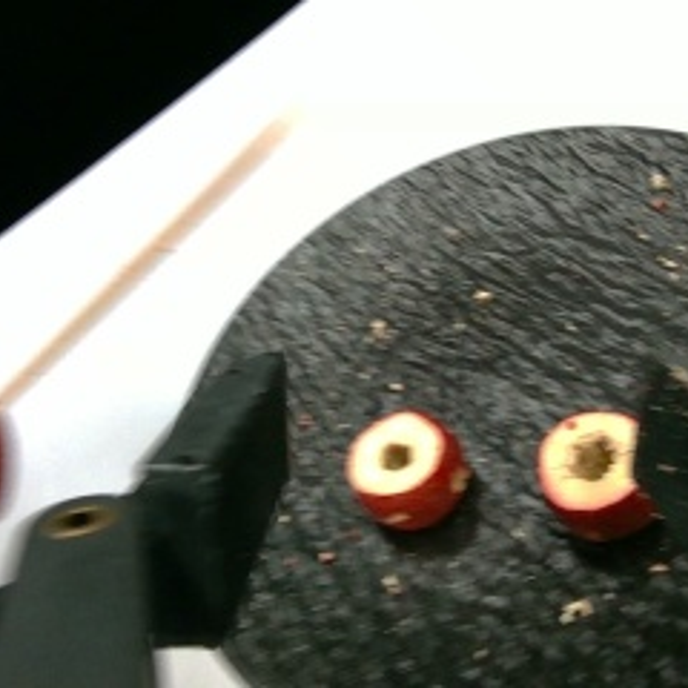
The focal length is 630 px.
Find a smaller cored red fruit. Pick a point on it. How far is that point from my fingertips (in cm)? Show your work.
Where the fingertips would meet: at (466, 380), depth ~ 11.2 cm
Smaller cored red fruit: at (408, 471), depth ~ 15.8 cm
Ahead = object depth - fingertip depth = 15.8 - 11.2 = 4.6 cm
Right of the fingertips ~ -1.1 cm
Down from the fingertips ~ 2.6 cm
Total distance = sqrt(ahead**2 + right**2 + down**2) = sqrt(4.6**2 + (-1.1)**2 + 2.6**2) = 5.4 cm
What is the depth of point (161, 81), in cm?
71.1
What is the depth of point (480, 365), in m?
0.195
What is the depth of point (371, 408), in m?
0.201
